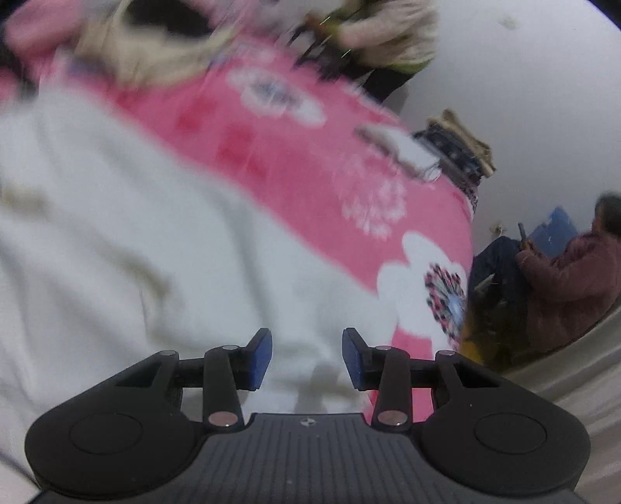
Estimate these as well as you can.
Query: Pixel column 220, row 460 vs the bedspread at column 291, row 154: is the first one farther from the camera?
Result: no
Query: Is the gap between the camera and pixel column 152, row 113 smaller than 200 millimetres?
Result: no
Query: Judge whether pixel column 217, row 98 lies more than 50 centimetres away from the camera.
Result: no
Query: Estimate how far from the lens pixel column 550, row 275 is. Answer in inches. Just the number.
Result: 30.5
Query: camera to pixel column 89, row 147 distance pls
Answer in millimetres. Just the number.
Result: 200
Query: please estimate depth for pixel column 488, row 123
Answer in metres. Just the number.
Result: 1.222
